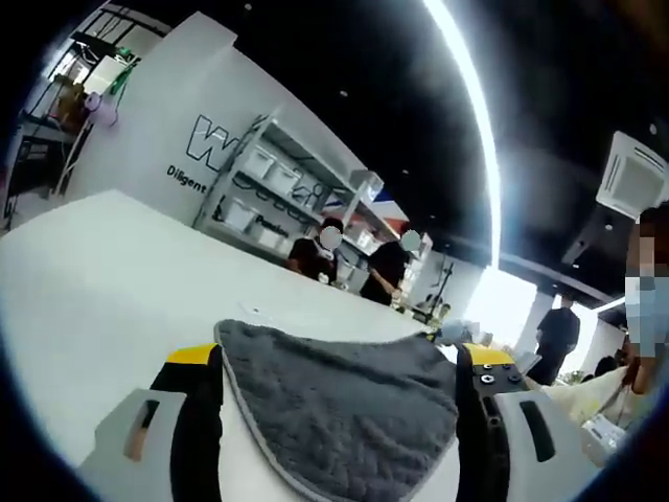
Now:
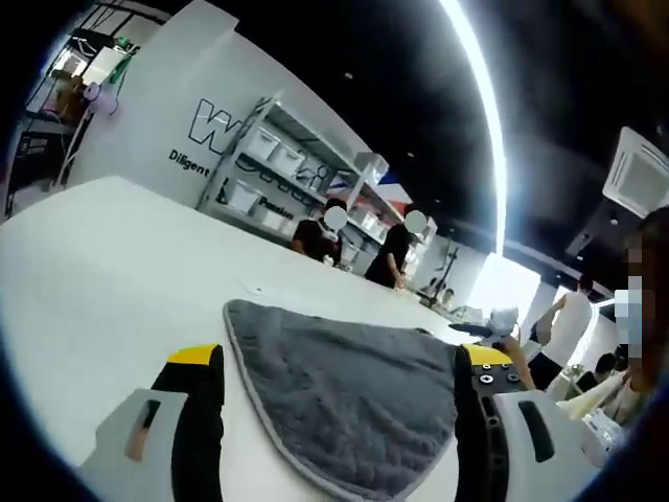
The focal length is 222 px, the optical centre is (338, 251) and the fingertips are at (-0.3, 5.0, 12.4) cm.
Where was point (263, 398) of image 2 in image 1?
[257, 418]
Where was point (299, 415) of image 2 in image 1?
[292, 434]
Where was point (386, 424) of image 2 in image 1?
[378, 441]
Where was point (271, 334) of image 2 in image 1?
[263, 354]
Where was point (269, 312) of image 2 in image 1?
[261, 332]
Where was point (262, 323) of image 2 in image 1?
[255, 344]
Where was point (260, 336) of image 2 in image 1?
[253, 356]
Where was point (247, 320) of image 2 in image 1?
[238, 341]
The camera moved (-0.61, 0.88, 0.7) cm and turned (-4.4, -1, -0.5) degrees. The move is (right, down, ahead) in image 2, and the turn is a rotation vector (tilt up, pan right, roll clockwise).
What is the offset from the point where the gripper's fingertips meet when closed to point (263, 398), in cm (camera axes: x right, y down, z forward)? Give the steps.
In image 1: (257, 418)
Lens distortion: too large to triangulate
Estimated depth: about 14.9 cm
Right of the camera: about -6.3 cm
Down from the camera: about 12.4 cm
From the fingertips = (right, down, depth) - fingertips = (-6.3, 12.4, 14.9) - (-0.3, 5.0, 12.4) = (-6.0, 7.4, 2.5) cm
Between the fingers? no
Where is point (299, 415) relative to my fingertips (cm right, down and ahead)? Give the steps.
In image 1: (292, 434)
Lens distortion: too large to triangulate
Estimated depth: about 14.9 cm
Right of the camera: about -3.3 cm
Down from the camera: about 14.0 cm
From the fingertips = (right, down, depth) - fingertips = (-3.3, 14.0, 14.9) - (-0.3, 5.0, 12.4) = (-3.0, 9.0, 2.5) cm
Between the fingers? no
